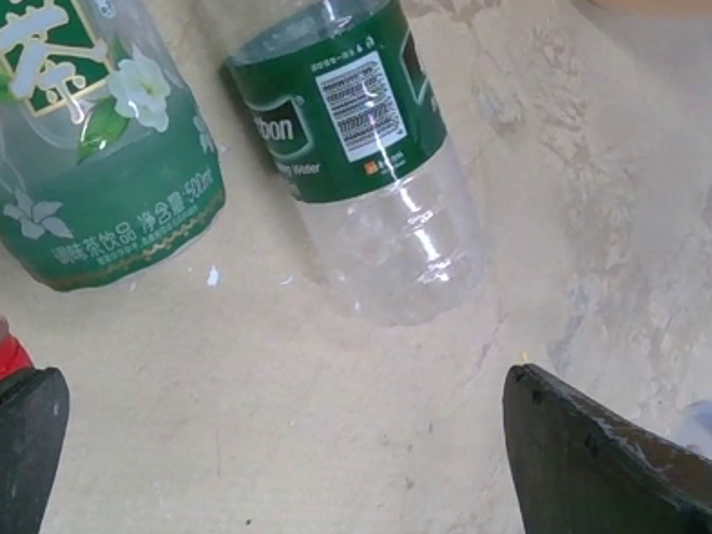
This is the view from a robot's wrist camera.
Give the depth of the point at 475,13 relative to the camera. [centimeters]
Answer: approximately 38.5 centimeters
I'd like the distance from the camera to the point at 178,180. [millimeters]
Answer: approximately 201 millimeters
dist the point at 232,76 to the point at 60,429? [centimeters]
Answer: approximately 17.4 centimeters
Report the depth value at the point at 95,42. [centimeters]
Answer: approximately 18.1 centimeters
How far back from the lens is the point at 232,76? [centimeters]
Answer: approximately 28.6 centimeters
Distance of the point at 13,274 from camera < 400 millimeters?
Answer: yes
